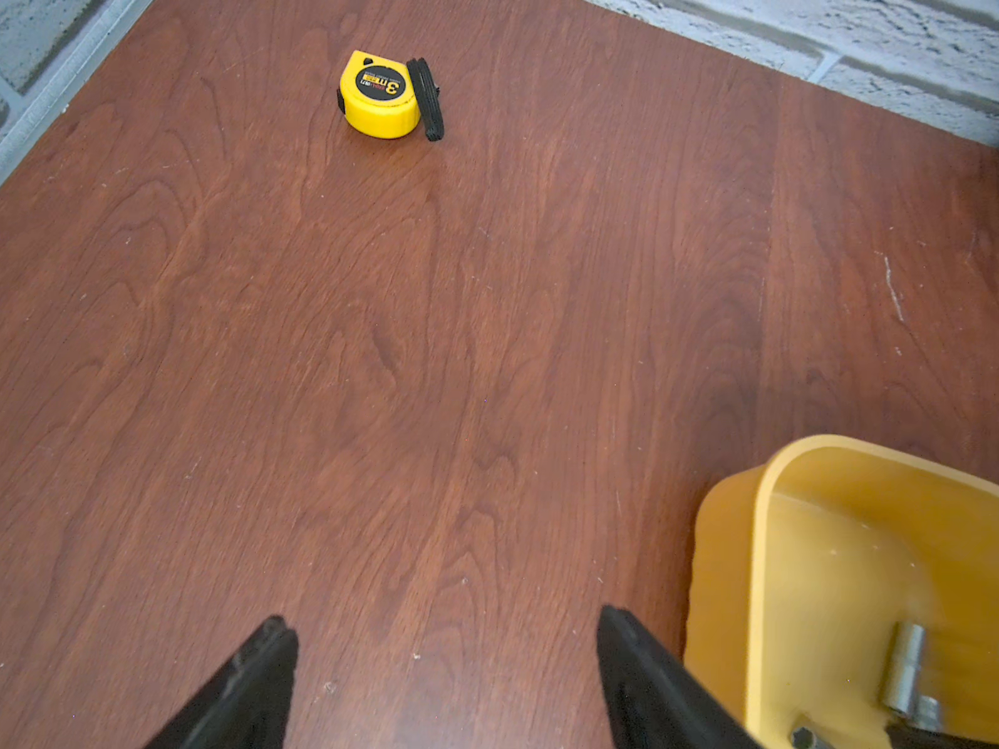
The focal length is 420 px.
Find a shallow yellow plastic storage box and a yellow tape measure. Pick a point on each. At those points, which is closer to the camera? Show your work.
Shallow yellow plastic storage box: at (846, 538), depth ≈ 25.9 cm
Yellow tape measure: at (387, 92), depth ≈ 30.0 cm
Depths: 25.9 < 30.0
Answer: shallow yellow plastic storage box
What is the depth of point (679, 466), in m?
0.265
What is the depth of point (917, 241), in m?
0.343
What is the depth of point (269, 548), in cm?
22.9
